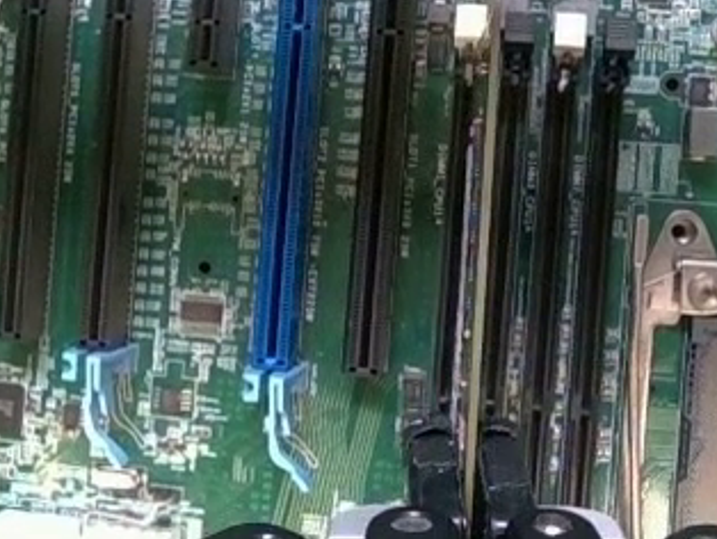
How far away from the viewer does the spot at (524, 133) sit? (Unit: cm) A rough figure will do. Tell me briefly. Somewhere near 20 cm.
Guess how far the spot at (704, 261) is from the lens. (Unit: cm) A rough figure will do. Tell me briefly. That's 19 cm.
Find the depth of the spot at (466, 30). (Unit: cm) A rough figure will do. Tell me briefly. The depth is 18 cm.
